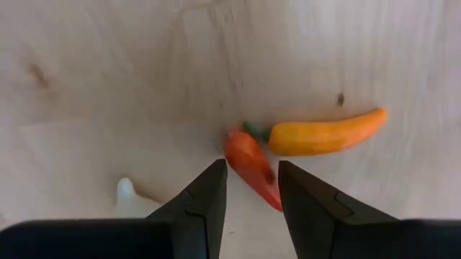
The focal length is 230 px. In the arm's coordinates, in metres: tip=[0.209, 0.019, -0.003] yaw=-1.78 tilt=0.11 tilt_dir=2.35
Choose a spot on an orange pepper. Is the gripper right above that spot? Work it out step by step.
Orange pepper: pixel (325, 135)
Where the gripper would land: (253, 170)
Gap right in the picture ≈ 0.029 m
Gap up in the picture ≈ 0.021 m
Picture right, in the arm's axes = (cos(yaw), sin(yaw)) = (cos(-1.78), sin(-1.78)) = (-0.208, -0.978)
Picture up, in the arm's axes = (-sin(yaw), cos(yaw)) = (0.978, -0.208)
Move = gap right * picture right + gap up * picture up = 0.029 * (-0.208, -0.978) + 0.021 * (0.978, -0.208) = (0.015, -0.033) m
New position = tip + move = (0.209, 0.019) + (0.015, -0.033) = (0.224, -0.014) m
Length of the move = sqrt(0.015^2 + (-0.033)^2) = 0.036 m
Lined up (within 0.02 m)? 0.036 >= 0.02, so no
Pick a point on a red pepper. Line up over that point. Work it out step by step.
Red pepper: pixel (248, 155)
Where the gripper would land: (253, 170)
Gap right in the picture ≈ -0.002 m
Gap up in the picture ≈ 0.011 m
Picture right, in the arm's axes = (cos(yaw), sin(yaw)) = (cos(-1.78), sin(-1.78)) = (-0.208, -0.978)
Picture up, in the arm's axes = (-sin(yaw), cos(yaw)) = (0.978, -0.208)
Move = gap right * picture right + gap up * picture up = -0.002 * (-0.208, -0.978) + 0.011 * (0.978, -0.208) = (0.011, 0.000) m
New position = tip + move = (0.209, 0.019) + (0.011, 0.000) = (0.220, 0.019) m
Length of the move = sqrt(0.011^2 + 0.000^2) = 0.011 m
Lined up already (within 0.02 m)? 0.011 < 0.02, so yes
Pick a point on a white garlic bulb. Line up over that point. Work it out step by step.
White garlic bulb: pixel (129, 193)
Where the gripper would land: (253, 170)
Gap right in the picture ≈ -0.064 m
Gap up in the picture ≈ -0.019 m
Picture right, in the arm's axes = (cos(yaw), sin(yaw)) = (cos(-1.78), sin(-1.78)) = (-0.208, -0.978)
Picture up, in the arm's axes = (-sin(yaw), cos(yaw)) = (0.978, -0.208)
Move = gap right * picture right + gap up * picture up = -0.064 * (-0.208, -0.978) + (-0.019) * (0.978, -0.208) = (-0.005, 0.067) m
New position = tip + move = (0.209, 0.019) + (-0.005, 0.067) = (0.204, 0.086) m
Length of the move = sqrt((-0.005)^2 + 0.067^2) = 0.067 m
Lined up already (within 0.02 m)? 0.067 >= 0.02, so no
